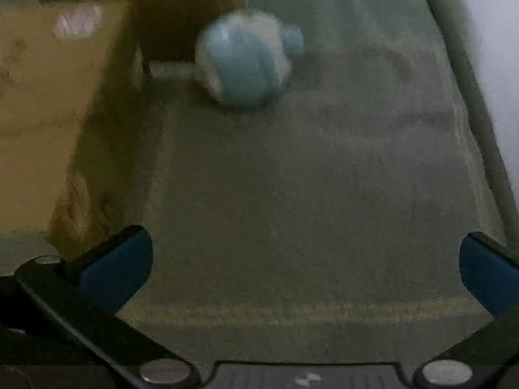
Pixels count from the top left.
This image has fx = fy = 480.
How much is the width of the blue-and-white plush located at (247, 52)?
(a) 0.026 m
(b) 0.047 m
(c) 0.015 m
b
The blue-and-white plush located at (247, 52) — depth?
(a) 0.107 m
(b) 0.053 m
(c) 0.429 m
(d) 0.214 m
d
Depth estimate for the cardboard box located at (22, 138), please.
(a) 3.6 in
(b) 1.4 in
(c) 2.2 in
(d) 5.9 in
d
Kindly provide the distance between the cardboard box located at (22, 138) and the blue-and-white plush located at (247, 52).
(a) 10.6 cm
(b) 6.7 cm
a
